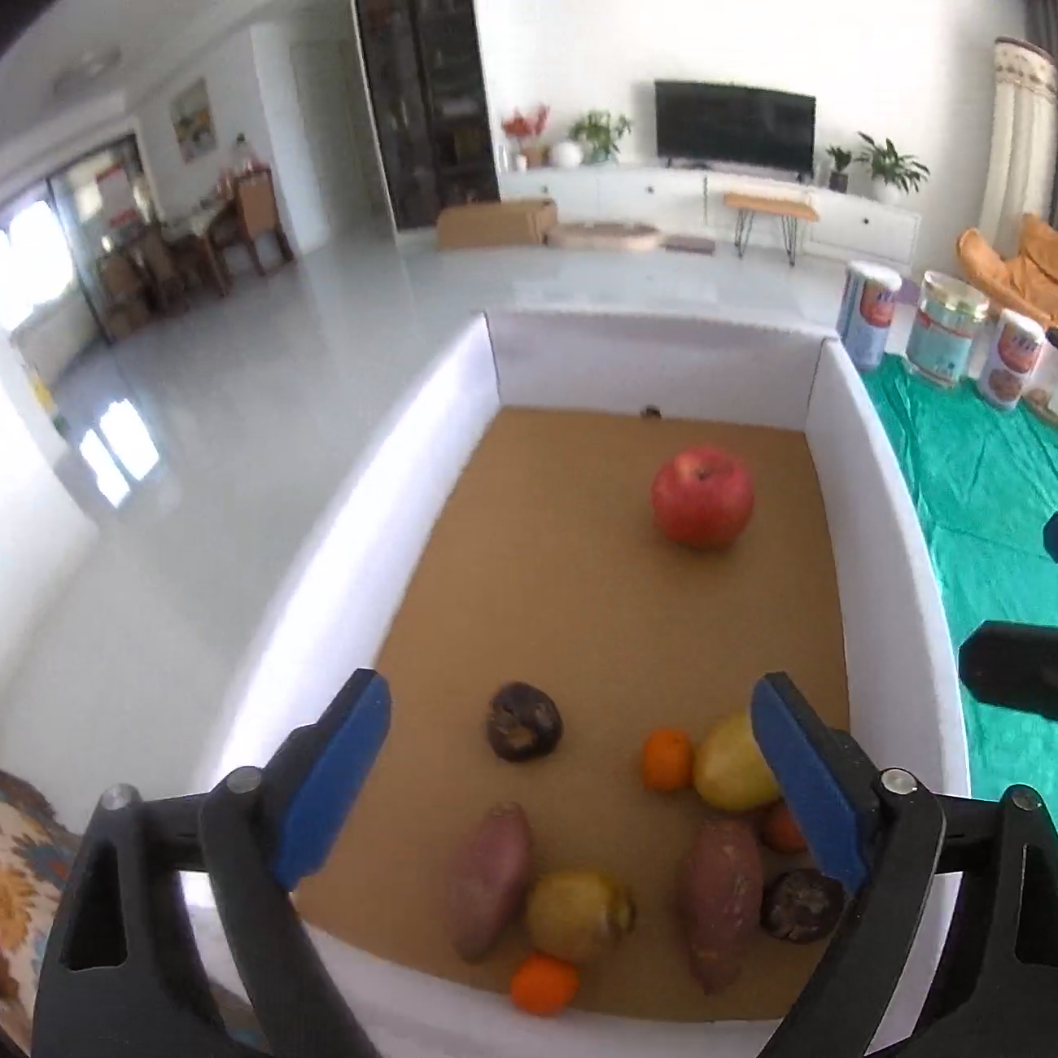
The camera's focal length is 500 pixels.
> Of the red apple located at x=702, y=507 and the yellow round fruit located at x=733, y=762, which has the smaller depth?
The yellow round fruit, I think.
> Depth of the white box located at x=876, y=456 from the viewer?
25.1 centimeters from the camera.
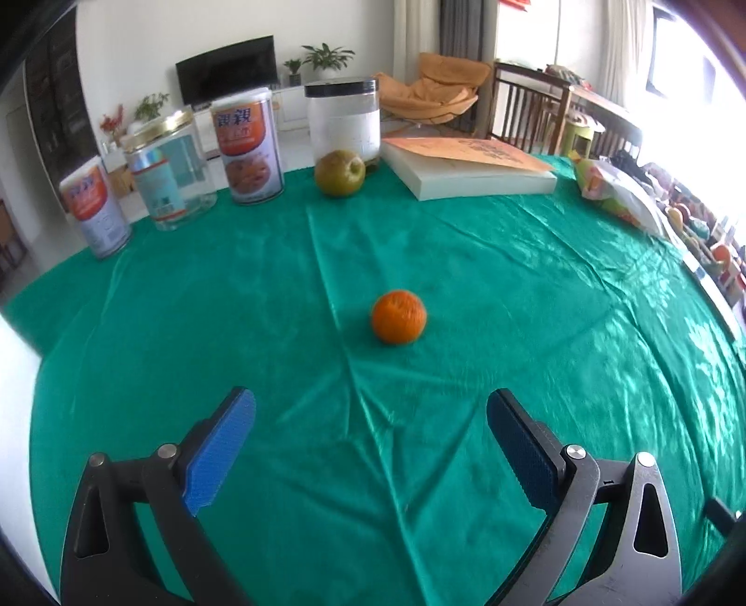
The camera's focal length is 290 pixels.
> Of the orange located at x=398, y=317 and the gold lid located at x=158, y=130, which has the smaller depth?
The orange, I think.
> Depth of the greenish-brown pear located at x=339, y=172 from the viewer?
25.3 centimeters from the camera.
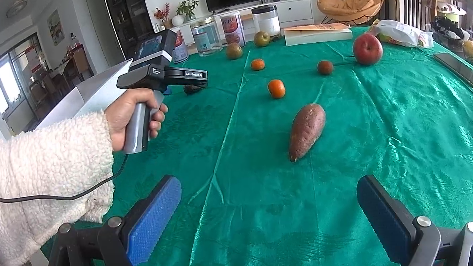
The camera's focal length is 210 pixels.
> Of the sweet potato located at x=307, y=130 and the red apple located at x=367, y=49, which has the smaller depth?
The sweet potato, I think.
